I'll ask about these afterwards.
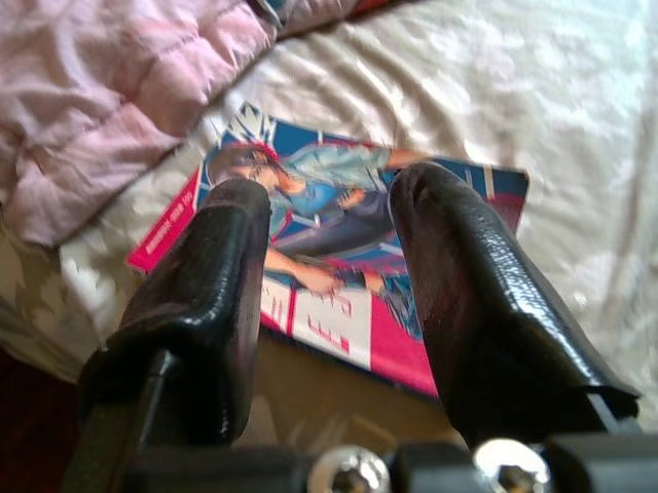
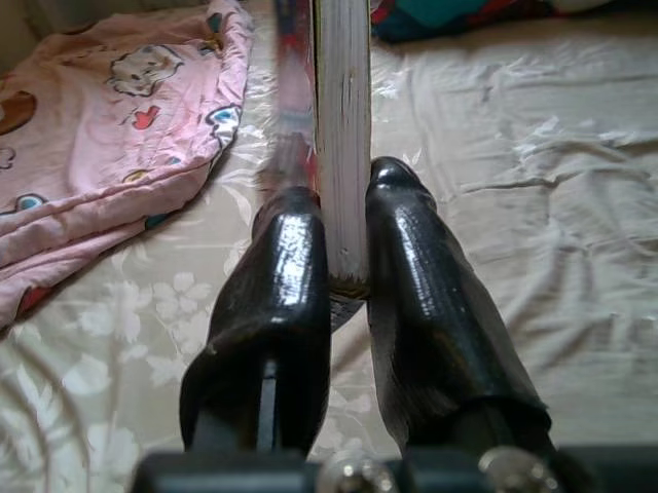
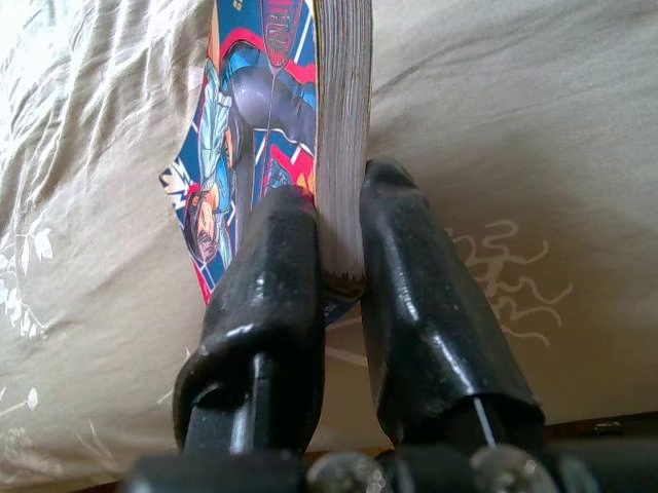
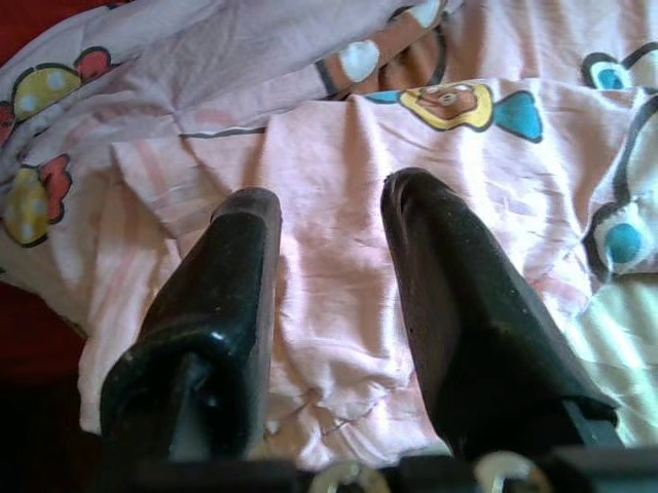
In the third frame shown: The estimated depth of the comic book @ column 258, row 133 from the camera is 15.5 centimeters.
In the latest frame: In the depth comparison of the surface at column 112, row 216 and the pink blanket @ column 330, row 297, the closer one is the pink blanket @ column 330, row 297.
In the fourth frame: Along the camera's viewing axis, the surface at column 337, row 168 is 28.4 centimeters out.
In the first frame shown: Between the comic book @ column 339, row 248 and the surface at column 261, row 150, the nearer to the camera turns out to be the comic book @ column 339, row 248.
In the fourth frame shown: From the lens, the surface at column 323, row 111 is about 30.4 centimeters away.
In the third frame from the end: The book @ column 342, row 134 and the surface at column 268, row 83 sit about 87.7 centimeters from each other.
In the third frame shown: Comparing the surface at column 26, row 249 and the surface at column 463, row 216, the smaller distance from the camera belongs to the surface at column 463, row 216.
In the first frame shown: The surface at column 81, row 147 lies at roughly 27.2 centimeters from the camera.
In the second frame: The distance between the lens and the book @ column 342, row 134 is 7.2 centimeters.
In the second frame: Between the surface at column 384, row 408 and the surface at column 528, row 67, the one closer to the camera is the surface at column 384, row 408.
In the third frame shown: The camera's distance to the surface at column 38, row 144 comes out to 39.9 centimeters.
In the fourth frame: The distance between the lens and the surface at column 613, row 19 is 41.4 centimeters.
